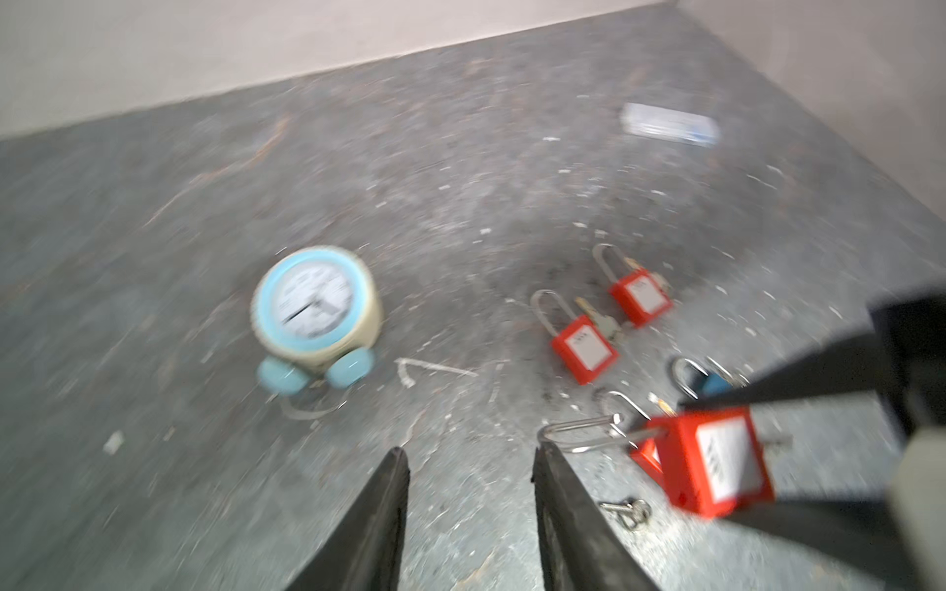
Relative to the gripper, the red padlock seen at (586, 351) is on the right.
The depth of the alarm clock seen at (317, 312) is 25 cm.
The left/right gap between the gripper fingers and the alarm clock seen at (317, 312) measures 11 cm left.
Along the gripper's pointing direction, the red padlock seen at (586, 351) lies ahead of the fingertips by 17 cm.
